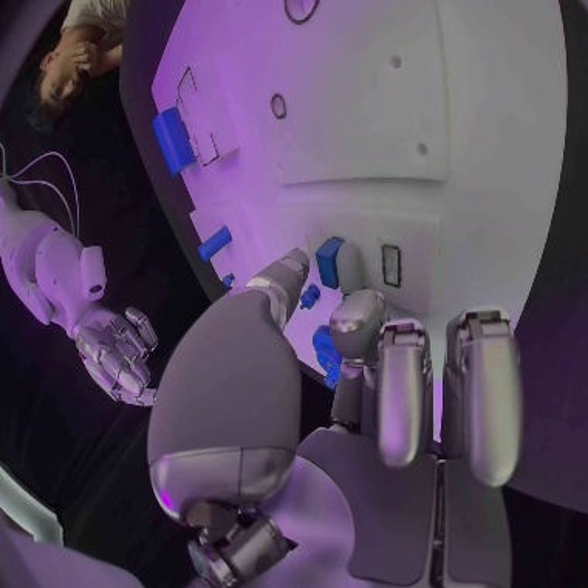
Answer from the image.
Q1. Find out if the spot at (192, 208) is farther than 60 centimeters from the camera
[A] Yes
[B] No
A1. [B] No

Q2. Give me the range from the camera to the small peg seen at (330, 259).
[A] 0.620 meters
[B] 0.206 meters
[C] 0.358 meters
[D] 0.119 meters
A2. [D] 0.119 meters

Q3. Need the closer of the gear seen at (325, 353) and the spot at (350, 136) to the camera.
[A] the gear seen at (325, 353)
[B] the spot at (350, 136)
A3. [B] the spot at (350, 136)

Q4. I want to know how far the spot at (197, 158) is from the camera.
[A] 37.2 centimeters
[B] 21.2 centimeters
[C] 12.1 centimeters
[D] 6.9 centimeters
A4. [B] 21.2 centimeters

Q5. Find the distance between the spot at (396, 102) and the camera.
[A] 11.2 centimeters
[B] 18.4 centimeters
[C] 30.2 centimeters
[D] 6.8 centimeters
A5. [D] 6.8 centimeters

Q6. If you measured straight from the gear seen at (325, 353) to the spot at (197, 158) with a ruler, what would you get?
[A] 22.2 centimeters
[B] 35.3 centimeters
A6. [A] 22.2 centimeters

